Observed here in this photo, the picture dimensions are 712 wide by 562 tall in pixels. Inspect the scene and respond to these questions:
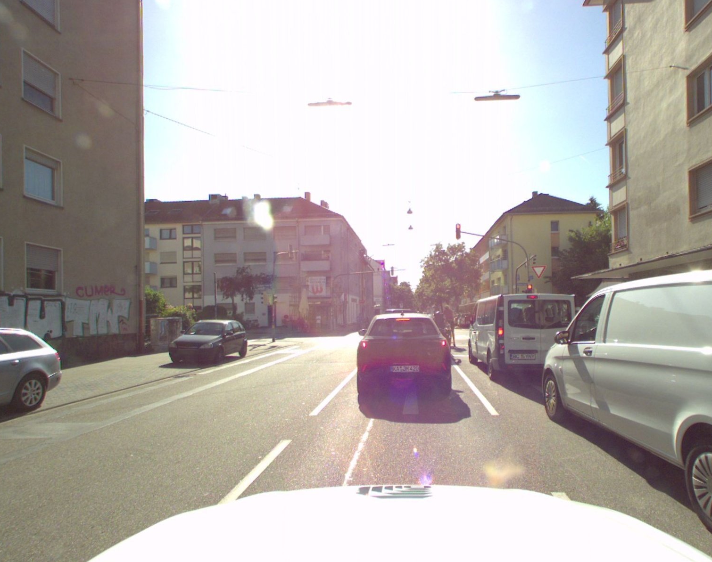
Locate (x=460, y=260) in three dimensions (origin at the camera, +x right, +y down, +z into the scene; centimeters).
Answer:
(1315, -245, 5621)

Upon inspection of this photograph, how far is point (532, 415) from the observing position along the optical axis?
648 cm

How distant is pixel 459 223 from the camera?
25.6 m

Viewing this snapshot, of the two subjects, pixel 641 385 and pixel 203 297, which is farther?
pixel 203 297

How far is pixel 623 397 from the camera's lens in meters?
4.17

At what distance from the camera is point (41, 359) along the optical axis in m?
8.59

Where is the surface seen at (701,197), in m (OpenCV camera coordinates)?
(9.94, -2.36, 12.63)

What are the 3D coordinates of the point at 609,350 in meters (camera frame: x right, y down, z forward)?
(2.61, 0.71, 4.47)

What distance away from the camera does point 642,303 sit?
411cm

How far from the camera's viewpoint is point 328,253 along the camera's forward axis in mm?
52061

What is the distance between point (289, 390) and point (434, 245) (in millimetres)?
42507

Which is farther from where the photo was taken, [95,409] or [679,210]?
[679,210]

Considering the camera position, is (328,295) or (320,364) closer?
(320,364)

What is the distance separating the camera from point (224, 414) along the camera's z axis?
734 cm

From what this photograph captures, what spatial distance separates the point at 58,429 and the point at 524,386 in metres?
8.06

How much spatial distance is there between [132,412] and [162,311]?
16.4 m

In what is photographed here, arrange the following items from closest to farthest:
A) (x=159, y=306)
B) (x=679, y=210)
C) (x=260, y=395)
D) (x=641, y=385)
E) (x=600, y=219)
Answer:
(x=641, y=385) < (x=260, y=395) < (x=679, y=210) < (x=159, y=306) < (x=600, y=219)

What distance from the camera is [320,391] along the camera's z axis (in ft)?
29.7

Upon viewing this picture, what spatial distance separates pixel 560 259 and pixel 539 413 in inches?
1668

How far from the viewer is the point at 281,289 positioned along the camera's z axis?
52168 millimetres

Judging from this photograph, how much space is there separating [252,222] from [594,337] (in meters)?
50.6

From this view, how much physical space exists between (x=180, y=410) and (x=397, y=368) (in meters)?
3.74

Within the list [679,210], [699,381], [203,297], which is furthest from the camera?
[203,297]
